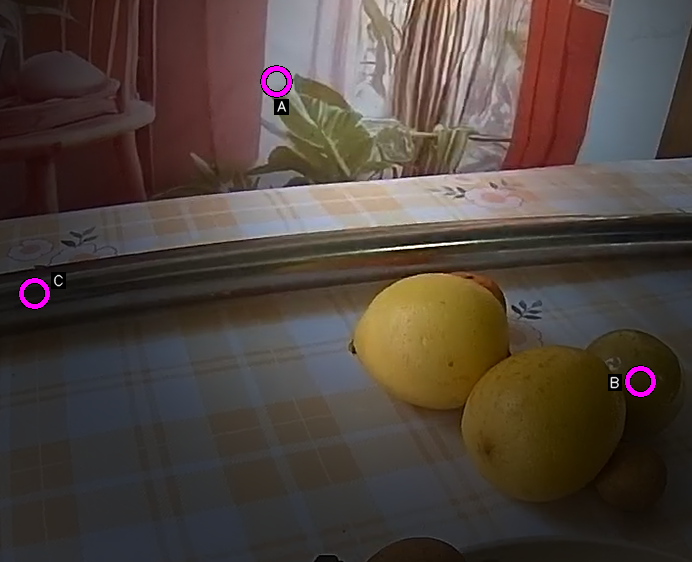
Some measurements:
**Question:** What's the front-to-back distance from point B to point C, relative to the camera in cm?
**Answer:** 4.1

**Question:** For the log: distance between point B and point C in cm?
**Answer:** 25.9

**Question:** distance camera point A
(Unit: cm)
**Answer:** 71.7

